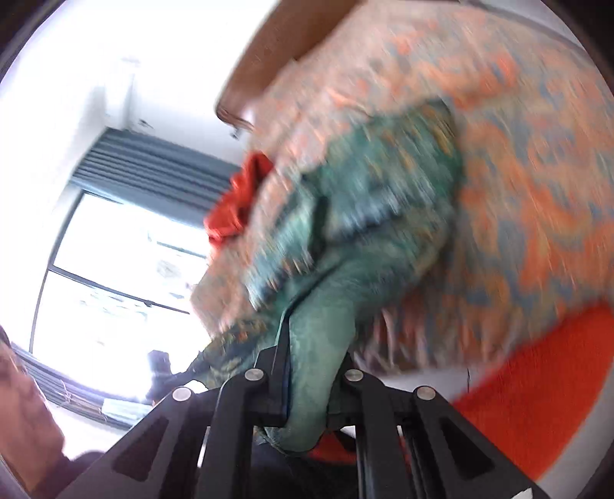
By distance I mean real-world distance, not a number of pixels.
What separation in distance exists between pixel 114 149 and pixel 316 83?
2365 millimetres

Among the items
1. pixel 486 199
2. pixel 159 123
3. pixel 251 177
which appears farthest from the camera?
pixel 159 123

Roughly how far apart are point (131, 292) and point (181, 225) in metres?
0.924

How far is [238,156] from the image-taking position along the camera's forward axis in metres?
2.503

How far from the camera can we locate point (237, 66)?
1.411 m

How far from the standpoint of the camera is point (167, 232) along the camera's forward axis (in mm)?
2381

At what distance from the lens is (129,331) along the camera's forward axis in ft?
6.341

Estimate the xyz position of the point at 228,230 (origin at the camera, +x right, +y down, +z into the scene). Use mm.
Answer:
(-340, -155, 1054)

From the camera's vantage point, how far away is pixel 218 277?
1.003 m

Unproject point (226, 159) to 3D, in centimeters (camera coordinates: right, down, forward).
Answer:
(-90.2, -125.5, 255.2)

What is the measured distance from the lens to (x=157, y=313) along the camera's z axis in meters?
2.155

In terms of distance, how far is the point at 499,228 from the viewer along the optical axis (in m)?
0.173

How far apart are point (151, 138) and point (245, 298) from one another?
2579mm

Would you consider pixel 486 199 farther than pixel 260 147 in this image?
No

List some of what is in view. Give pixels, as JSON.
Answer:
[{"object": "orange-red blanket", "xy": [537, 403]}, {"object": "brown wooden headboard", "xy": [269, 50]}, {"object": "big bright window", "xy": [115, 276]}]

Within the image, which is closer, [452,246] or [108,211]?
[452,246]

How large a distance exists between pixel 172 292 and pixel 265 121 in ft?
6.531

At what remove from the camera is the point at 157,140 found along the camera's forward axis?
82.96 inches
